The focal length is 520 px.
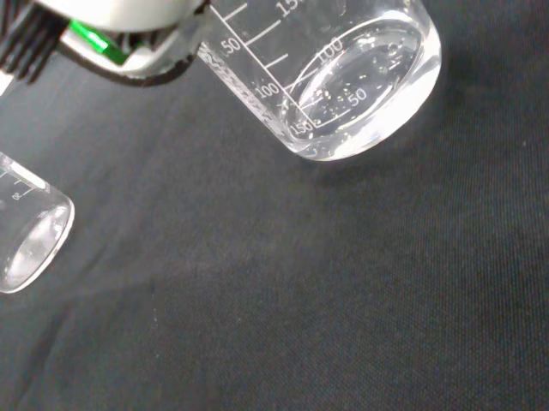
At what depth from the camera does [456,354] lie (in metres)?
0.111

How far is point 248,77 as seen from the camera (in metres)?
0.149

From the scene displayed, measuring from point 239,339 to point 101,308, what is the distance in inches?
3.35

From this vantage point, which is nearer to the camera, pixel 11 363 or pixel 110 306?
pixel 110 306

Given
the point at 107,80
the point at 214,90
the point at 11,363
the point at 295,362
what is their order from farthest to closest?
the point at 107,80 → the point at 214,90 → the point at 11,363 → the point at 295,362

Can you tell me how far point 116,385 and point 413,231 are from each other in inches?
4.40

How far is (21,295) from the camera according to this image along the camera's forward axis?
272 millimetres

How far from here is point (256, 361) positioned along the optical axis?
144 millimetres

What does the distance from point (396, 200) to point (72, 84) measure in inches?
16.01

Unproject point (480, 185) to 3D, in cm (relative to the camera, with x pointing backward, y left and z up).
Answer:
(-13.2, -5.1, 0.5)

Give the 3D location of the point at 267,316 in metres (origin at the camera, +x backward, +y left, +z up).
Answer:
(-0.152, 0.003, -0.032)

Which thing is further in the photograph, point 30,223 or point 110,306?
point 30,223

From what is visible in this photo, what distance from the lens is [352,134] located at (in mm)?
160

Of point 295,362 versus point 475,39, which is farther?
point 475,39

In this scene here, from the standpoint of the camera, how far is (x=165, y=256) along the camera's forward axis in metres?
0.206

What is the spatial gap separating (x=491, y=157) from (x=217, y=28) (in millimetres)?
78

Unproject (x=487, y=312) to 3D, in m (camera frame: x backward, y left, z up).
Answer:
(-0.112, -0.045, -0.023)

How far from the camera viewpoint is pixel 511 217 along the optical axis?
122mm

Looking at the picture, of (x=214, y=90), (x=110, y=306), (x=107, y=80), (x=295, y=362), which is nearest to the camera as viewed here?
(x=295, y=362)

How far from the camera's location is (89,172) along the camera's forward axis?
31.6cm

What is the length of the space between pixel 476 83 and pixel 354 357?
87 mm

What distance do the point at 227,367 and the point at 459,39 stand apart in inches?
4.92

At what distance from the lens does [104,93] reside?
0.393 metres
